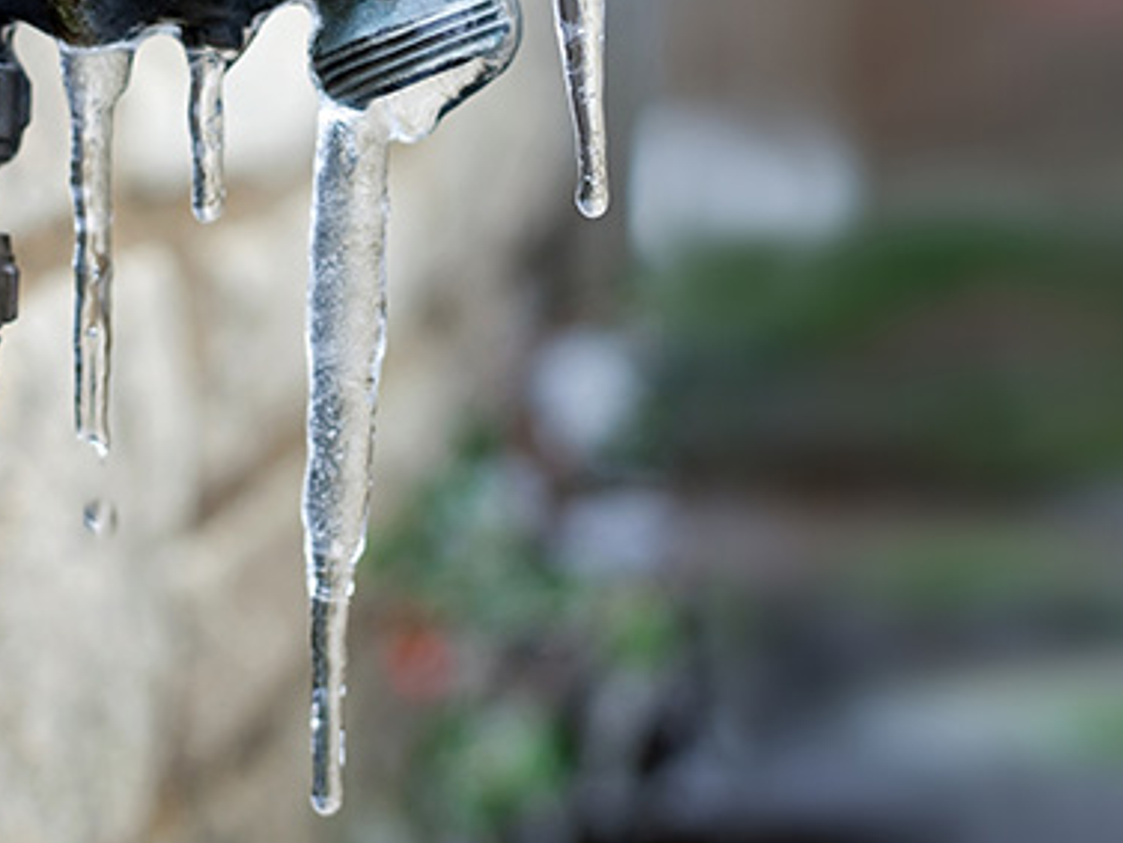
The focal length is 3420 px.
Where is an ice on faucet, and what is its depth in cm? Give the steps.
Location: (352, 373)
Endpoints: (317, 808), (376, 99)
Span in the image = sqrt((376 - 317)^2 + (808 - 99)^2) = 711 px
True span: about 9.7 cm
Depth = focal length * true span / span in the image = 3420 * 9.7 / 711 = 46.7 cm
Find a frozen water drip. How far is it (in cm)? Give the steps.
Location: (93, 224)
Endpoints: (93, 49), (93, 448)
Span in the image = 448 - 49 = 399 px
True span: about 5.9 cm
Depth = focal length * true span / span in the image = 3420 * 5.9 / 399 = 50.6 cm
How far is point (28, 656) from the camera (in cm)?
60.2
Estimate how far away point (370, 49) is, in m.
0.451
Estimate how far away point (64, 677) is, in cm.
62.4
